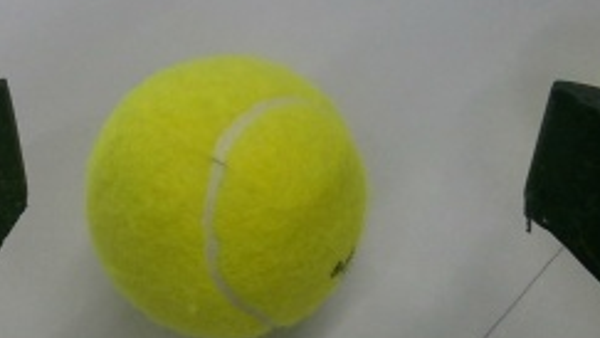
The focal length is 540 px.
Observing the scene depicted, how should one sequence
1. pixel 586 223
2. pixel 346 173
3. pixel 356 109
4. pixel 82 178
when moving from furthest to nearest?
1. pixel 356 109
2. pixel 82 178
3. pixel 346 173
4. pixel 586 223

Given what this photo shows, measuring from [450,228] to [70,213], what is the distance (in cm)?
11.6

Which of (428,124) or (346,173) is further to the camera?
(428,124)

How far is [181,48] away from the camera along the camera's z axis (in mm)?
182

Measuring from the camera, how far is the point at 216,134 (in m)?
0.100

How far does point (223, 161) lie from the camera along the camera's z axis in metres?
0.099

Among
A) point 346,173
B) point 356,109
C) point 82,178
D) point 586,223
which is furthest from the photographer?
point 356,109

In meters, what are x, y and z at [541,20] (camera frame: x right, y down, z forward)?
(0.092, -0.057, 0.213)

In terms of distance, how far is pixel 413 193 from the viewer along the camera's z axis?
0.574 feet

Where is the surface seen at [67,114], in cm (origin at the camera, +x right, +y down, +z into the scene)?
(-7.5, -1.7, 16.5)

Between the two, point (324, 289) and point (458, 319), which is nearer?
point (324, 289)

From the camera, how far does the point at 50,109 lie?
165mm

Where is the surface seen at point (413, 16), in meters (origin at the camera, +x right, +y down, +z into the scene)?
(0.042, -0.057, 0.204)

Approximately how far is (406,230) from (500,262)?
30mm

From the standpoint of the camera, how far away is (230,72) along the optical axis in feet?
0.364

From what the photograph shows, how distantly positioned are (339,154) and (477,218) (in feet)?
0.261

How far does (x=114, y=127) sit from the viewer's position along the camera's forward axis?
0.358 ft

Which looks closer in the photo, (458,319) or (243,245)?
(243,245)

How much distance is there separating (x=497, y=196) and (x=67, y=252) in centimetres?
13.4

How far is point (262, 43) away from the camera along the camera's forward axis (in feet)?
0.616

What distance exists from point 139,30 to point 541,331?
15.9cm

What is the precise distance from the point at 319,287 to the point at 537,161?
0.049 metres

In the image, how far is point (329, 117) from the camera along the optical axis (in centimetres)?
11.7
